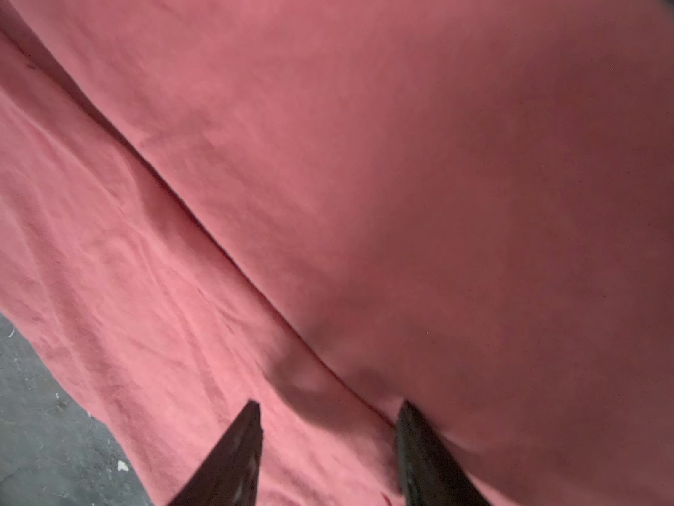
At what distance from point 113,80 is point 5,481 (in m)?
0.42

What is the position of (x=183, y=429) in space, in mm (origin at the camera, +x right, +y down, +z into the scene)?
(-75, 80, 136)

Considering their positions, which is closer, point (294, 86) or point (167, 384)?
point (294, 86)

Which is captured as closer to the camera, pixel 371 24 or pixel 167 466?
pixel 371 24

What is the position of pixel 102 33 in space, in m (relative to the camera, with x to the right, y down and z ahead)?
(-0.074, -0.065, 0.087)

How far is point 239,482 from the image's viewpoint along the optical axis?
0.232 feet

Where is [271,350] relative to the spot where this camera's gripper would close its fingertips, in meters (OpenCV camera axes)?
(-0.020, -0.018, 0.007)

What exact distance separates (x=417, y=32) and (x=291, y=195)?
4.9cm

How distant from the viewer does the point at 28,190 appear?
0.416 ft

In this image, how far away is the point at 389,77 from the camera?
6.9 centimetres

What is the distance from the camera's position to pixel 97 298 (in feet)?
0.43

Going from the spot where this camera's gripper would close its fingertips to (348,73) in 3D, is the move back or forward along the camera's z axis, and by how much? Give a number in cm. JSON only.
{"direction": "back", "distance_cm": 2.3}

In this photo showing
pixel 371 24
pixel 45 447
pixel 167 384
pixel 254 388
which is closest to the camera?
pixel 371 24

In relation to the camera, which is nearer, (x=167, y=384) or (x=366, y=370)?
(x=366, y=370)

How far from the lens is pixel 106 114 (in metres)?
0.10

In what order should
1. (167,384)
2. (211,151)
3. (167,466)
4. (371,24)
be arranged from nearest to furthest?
(371,24), (211,151), (167,384), (167,466)

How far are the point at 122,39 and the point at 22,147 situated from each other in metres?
0.08

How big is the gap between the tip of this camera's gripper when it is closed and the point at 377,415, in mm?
17

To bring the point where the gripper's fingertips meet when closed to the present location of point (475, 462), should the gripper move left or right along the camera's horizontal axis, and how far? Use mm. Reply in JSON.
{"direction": "right", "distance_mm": 45}

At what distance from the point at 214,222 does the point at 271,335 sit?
0.137ft

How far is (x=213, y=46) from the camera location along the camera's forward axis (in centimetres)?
7.9

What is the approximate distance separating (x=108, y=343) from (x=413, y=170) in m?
0.16

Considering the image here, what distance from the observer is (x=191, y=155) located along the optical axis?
0.294ft

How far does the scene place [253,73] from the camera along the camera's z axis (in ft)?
0.25

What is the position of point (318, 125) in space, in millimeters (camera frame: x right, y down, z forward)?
(-5, -32, 77)

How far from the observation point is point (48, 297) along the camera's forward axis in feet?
0.48

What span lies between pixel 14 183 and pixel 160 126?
0.10 metres
